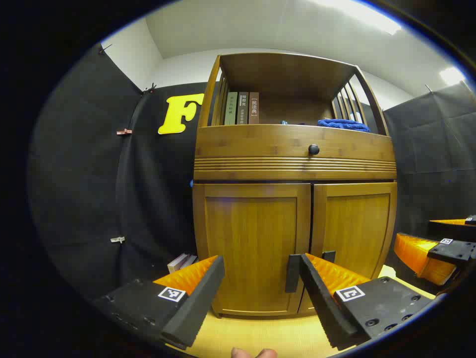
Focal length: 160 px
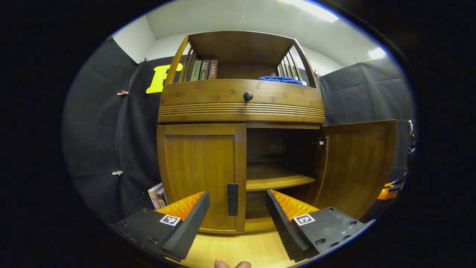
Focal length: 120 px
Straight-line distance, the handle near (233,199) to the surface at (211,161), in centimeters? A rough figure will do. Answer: Approximately 14 cm
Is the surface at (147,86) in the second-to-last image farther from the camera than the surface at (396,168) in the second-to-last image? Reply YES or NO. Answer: YES
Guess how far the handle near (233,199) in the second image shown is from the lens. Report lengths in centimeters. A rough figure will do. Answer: Approximately 30 cm
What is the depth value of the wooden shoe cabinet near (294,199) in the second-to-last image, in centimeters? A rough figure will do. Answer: Approximately 34 cm
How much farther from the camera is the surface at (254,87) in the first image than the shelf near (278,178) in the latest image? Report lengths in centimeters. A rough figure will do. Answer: 29 cm
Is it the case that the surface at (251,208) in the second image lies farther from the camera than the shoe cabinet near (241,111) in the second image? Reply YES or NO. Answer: YES
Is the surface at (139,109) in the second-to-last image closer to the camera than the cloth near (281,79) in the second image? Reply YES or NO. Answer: NO
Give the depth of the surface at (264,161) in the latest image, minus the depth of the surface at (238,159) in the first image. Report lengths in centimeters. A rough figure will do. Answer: 33 cm
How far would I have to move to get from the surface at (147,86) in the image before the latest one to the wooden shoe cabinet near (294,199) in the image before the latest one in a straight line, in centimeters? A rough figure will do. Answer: Approximately 137 cm
